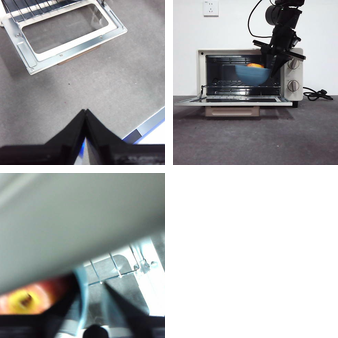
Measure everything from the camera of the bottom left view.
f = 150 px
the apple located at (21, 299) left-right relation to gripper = Left
